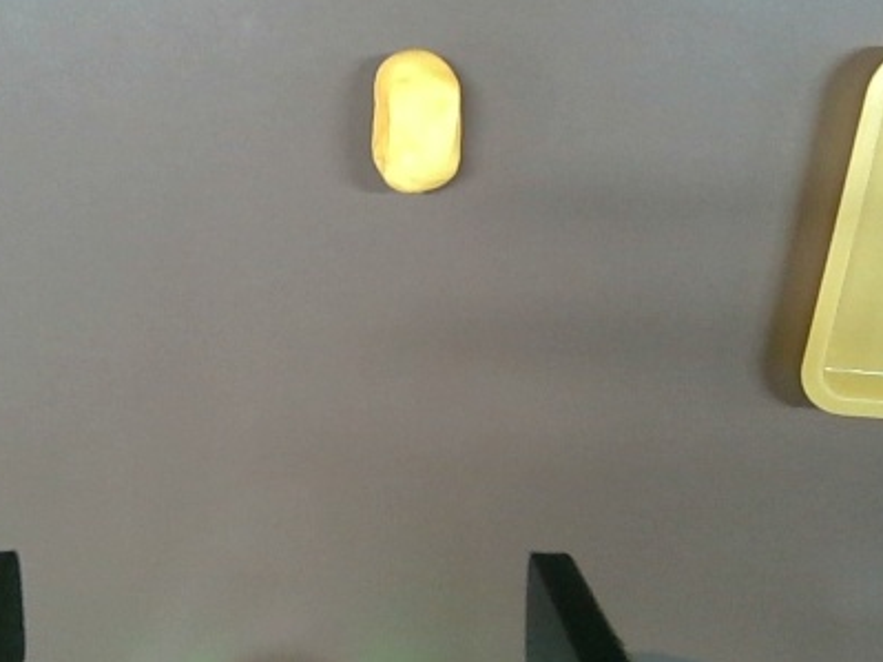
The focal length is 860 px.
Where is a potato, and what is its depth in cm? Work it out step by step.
Pixel: (417, 118)
Opposite edges: (417, 49), (417, 193)
Apparent size = 193 - 49 = 144 px
Actual size: about 9.3 cm
Distance = focal length * actual size / apparent size = 860 * 9.3 / 144 = 55.5 cm
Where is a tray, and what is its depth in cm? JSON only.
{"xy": [822, 302], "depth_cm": 59.6}
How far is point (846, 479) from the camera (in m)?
0.645
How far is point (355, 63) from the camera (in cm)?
58.9
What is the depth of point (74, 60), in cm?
59.6
